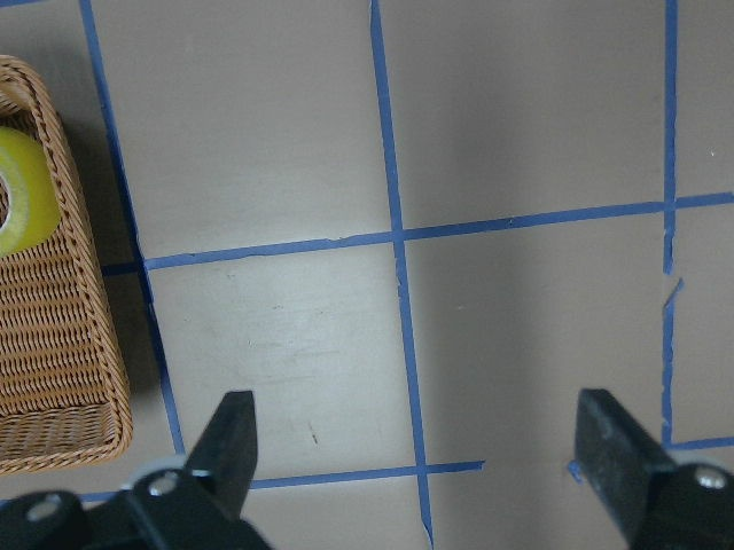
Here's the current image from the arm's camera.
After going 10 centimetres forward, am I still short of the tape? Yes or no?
Yes
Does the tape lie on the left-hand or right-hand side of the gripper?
Left
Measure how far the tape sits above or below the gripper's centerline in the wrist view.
2.6 centimetres up
